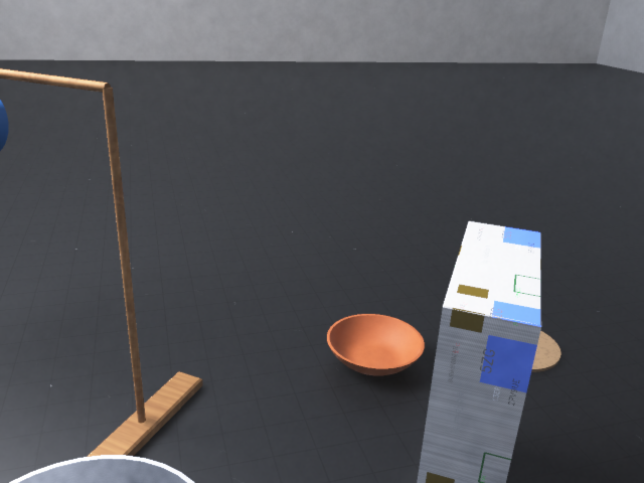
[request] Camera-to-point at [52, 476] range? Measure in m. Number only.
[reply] 0.396
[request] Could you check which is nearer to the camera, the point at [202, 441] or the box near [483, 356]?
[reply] box near [483, 356]
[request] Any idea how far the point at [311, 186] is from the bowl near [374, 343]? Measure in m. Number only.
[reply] 0.592
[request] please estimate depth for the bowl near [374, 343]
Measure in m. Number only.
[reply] 0.708
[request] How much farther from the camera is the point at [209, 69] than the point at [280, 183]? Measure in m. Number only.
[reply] 1.428
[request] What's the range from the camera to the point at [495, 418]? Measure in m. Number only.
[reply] 0.377
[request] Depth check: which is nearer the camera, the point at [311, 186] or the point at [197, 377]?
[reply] point at [197, 377]
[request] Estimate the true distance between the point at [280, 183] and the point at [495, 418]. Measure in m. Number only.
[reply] 0.928
